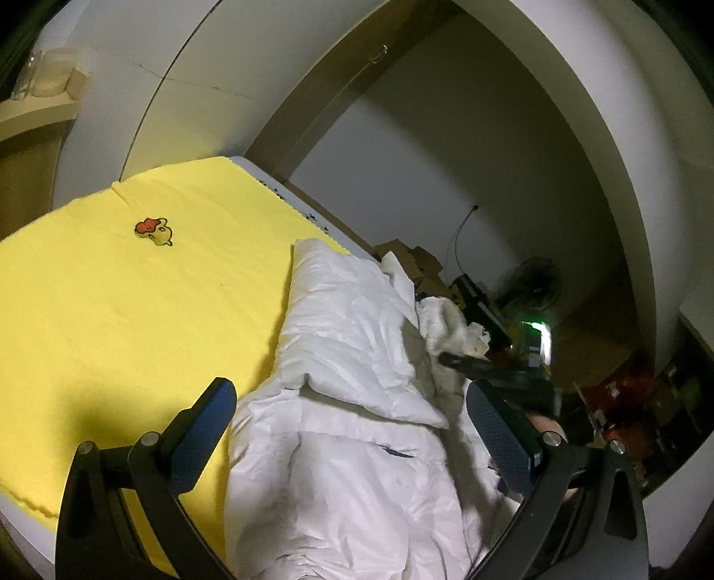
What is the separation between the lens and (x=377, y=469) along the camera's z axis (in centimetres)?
22.0

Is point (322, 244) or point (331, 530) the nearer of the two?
point (331, 530)

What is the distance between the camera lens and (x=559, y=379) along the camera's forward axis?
5.918 ft

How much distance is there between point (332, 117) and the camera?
1390mm

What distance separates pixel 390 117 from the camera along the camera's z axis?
153.4cm

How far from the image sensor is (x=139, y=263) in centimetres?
22.8

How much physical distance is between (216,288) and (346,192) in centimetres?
173.3

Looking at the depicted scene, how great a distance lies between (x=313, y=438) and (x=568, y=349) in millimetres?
2655

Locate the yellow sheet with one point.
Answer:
[112,304]

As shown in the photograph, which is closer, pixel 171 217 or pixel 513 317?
pixel 171 217

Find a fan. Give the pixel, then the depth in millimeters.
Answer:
[536,281], 1704 millimeters

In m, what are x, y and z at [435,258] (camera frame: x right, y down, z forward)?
(0.654, -0.322, 2.041)

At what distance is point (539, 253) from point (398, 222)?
1.26 meters

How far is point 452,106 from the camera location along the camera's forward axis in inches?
56.61

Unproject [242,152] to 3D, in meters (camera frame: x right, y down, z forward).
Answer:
(-0.312, -0.425, 0.664)

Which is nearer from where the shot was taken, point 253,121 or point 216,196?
point 216,196

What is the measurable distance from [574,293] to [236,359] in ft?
9.64

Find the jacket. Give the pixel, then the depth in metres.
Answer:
(348,348), 0.319 metres

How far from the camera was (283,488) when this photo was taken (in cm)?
16.1

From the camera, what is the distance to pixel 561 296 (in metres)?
2.08
